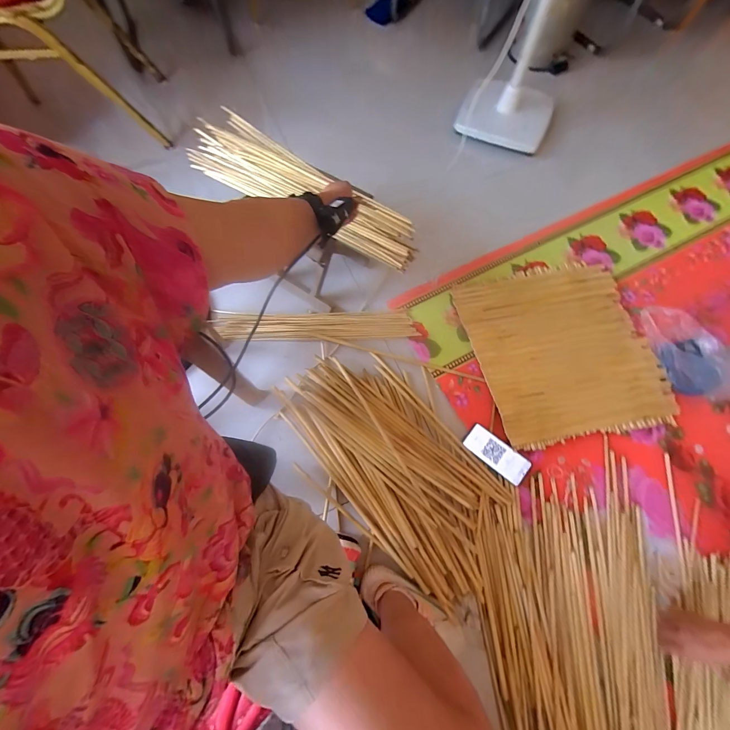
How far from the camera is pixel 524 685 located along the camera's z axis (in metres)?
0.651

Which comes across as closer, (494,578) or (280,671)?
(280,671)

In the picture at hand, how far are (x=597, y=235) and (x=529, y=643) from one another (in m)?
1.168

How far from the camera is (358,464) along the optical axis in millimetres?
767

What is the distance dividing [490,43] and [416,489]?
6.537 ft

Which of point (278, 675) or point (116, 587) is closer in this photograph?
point (116, 587)

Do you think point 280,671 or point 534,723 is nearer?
point 280,671

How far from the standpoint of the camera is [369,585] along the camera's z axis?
68.3 centimetres

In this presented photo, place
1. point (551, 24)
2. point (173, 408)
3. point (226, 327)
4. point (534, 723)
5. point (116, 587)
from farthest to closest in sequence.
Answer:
point (551, 24), point (226, 327), point (534, 723), point (173, 408), point (116, 587)

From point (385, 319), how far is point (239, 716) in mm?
932

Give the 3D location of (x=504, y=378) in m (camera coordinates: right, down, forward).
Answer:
(0.377, 0.037, 0.856)

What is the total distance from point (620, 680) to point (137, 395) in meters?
1.015

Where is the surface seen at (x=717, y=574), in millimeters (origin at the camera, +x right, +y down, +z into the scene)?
(785, 466, 703)

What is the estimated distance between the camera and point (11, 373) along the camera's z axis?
0.454 feet

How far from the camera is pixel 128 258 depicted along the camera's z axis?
0.629 feet

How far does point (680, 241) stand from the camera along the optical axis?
1050 mm

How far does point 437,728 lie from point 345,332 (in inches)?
30.52

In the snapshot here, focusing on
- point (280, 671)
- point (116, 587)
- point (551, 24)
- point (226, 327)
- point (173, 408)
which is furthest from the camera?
point (551, 24)

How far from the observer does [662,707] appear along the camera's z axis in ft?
2.041

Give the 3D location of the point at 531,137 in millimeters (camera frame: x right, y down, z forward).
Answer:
(603, -823, 1143)

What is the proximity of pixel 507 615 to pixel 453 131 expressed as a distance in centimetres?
149.0

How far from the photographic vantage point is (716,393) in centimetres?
84.7

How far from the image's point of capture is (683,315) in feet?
2.834
